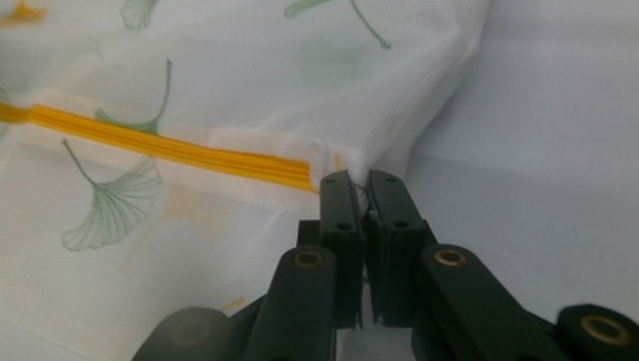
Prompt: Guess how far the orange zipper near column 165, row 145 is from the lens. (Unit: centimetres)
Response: Its depth is about 17.2 centimetres.

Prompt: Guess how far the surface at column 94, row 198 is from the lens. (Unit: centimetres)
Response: Its depth is about 17.5 centimetres.

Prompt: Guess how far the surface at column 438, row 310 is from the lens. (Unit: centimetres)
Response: Its depth is about 6.1 centimetres.

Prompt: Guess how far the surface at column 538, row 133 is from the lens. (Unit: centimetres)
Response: Its depth is about 12.3 centimetres.

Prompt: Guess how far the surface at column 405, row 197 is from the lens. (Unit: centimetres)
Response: Its depth is about 8.7 centimetres.

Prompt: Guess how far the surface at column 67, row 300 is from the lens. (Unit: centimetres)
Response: Its depth is about 15.7 centimetres.

